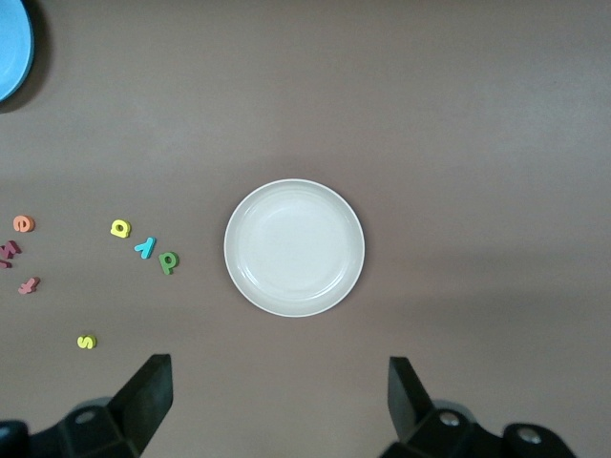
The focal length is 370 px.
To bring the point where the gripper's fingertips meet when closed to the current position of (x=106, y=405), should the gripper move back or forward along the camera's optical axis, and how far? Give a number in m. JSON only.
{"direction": "back", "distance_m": 0.051}

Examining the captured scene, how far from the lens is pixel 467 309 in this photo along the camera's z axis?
54.6cm

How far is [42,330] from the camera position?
0.59 m

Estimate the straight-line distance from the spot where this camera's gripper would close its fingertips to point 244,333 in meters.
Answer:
0.43

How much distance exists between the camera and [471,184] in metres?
0.52

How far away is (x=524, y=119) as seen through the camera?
50.5 cm

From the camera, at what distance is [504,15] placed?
488 millimetres

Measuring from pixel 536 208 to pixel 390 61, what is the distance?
29.1 centimetres

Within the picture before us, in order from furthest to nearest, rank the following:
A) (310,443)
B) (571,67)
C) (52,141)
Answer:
1. (310,443)
2. (52,141)
3. (571,67)

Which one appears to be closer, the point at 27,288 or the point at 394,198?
the point at 394,198

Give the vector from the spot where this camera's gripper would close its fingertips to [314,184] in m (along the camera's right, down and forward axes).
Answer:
(0.020, -0.123, 0.344)

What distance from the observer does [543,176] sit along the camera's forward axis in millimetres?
515

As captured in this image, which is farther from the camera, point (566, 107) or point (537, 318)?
point (537, 318)

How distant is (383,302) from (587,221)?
31.1cm

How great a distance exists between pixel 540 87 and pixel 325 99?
29.4 cm

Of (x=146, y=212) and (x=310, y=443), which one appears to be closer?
(x=146, y=212)

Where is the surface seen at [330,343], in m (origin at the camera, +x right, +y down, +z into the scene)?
(0.035, 0.174, 0.565)

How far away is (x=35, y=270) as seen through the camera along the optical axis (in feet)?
1.88

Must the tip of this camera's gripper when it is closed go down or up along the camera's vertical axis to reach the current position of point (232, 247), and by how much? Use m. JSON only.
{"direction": "up", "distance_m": 0.035}

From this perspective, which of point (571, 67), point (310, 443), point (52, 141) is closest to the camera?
point (571, 67)

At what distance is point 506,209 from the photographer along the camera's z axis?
1.717 feet

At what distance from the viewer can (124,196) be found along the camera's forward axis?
54.9 centimetres

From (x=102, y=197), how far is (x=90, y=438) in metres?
0.53

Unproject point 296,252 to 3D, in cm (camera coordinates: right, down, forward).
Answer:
(-1.7, 3.2, 54.4)

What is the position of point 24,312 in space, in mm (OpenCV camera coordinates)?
(-453, 131, 584)

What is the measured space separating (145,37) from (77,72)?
0.11 m

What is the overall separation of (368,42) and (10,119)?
53.3 cm
